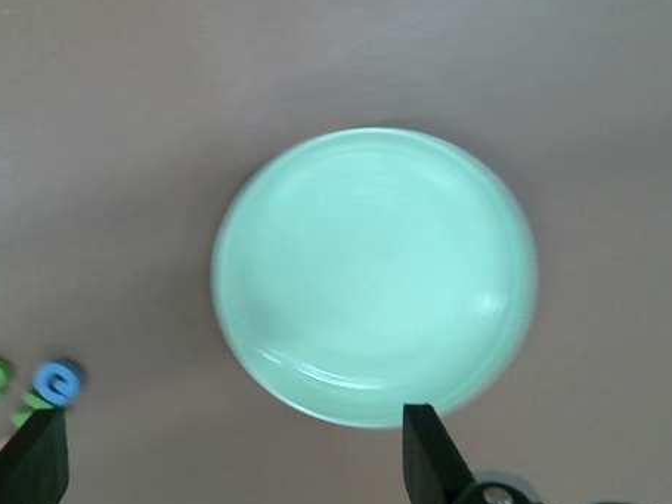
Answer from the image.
<question>Give your best guess for how wide the green plate near (x=375, y=275) is. Measure in centimetres. Just the number.</question>
<answer>20.1</answer>
